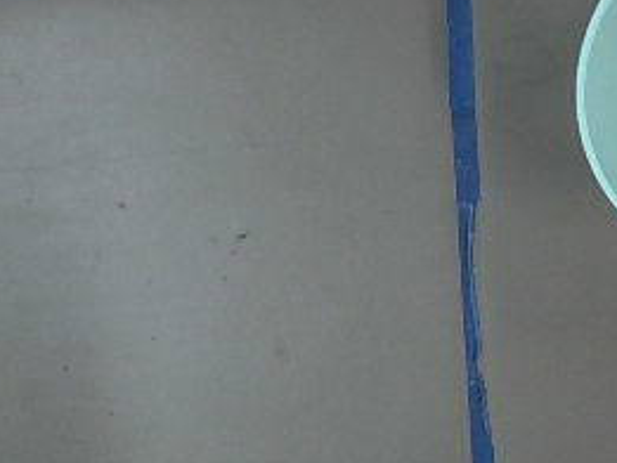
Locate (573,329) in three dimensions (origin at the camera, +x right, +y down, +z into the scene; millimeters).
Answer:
(111, 42, 458)

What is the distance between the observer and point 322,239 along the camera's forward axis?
18.12 inches

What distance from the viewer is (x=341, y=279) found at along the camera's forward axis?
464mm

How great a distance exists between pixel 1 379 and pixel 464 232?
205mm

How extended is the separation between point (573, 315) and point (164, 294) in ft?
0.560

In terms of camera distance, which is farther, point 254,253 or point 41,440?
point 41,440

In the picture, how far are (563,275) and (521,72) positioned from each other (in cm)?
8.8

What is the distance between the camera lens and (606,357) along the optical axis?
1.509 ft

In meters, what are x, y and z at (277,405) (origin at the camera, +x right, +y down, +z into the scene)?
(-0.012, 0.073, 0.484)

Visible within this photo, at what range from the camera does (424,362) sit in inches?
18.52

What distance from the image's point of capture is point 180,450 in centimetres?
49.5

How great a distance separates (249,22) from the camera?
1.435 ft

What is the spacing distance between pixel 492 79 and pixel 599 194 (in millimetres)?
65

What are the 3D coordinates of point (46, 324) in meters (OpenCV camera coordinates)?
(-0.108, 0.038, 0.486)

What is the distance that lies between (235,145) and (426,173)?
0.078 m

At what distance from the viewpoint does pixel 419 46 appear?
43.2 cm

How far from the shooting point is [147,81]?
0.449 metres

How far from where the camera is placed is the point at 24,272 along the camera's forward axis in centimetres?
48.0

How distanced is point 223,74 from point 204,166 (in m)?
0.039

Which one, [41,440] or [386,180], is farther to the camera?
[41,440]
